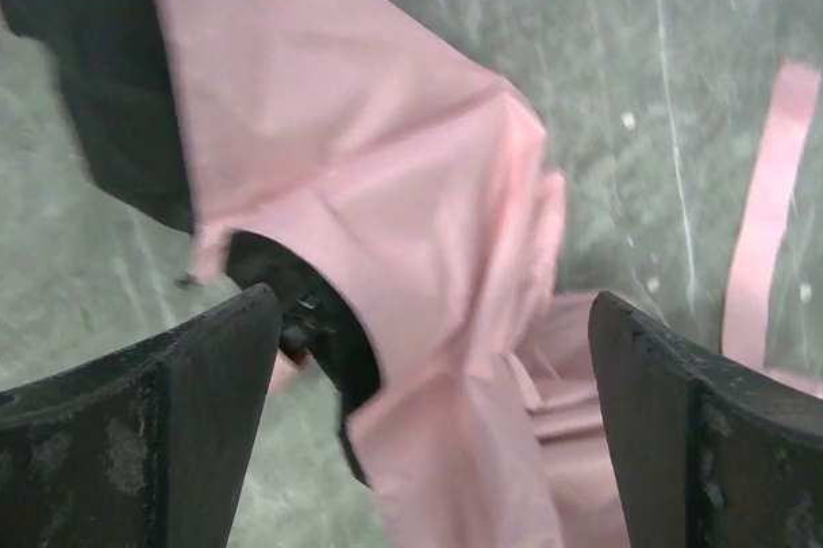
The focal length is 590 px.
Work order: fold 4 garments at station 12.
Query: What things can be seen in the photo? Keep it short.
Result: Pink and black cloth, pink strip, two gripper fingers, scratched surface
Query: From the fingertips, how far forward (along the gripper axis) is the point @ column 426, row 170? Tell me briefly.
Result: 2.4 inches ahead.
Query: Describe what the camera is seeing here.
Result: A crumpled pink piece of cloth with black parts lies on a worn, scratched grey-green surface. Two dark gripper fingers reach in from the lower left and lower right. A flat pink strip lies on the right side.
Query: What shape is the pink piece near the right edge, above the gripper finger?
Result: It is a long, narrow, flat strip.
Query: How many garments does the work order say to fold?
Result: The work order says to fold 4 garments.
